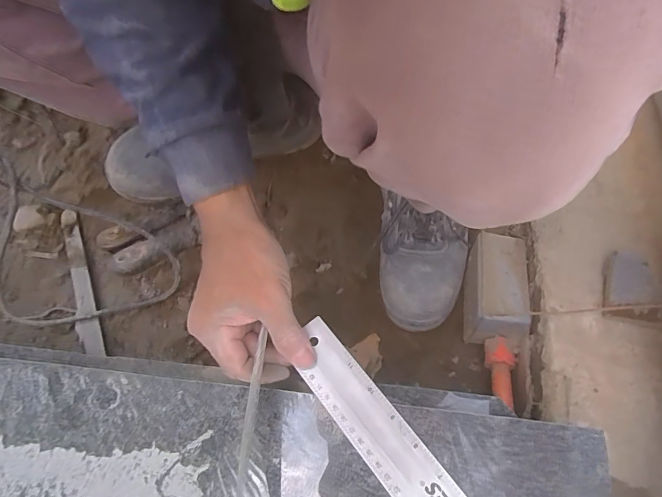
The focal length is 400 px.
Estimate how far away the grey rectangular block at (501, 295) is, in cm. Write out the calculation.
Endpoints: (484, 231), (481, 344)
Real span ≈ 13.3 cm
Apparent span = √((484 − 481)² + (344 − 231)²) = 113 px
Distance from the camera = focal length × real span ÷ apparent span = 400 × 13.3 ÷ 113 = 47.1 cm
